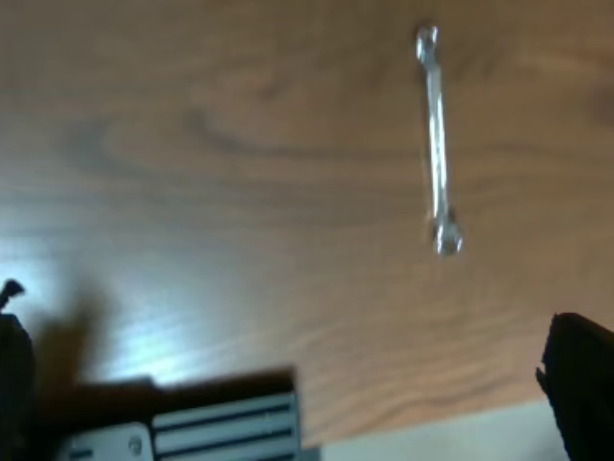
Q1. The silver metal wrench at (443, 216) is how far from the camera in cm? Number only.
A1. 39

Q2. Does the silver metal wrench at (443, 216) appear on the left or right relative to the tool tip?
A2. right

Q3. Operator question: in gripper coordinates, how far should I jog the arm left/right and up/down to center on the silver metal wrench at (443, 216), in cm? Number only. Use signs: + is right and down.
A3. (12, 13)

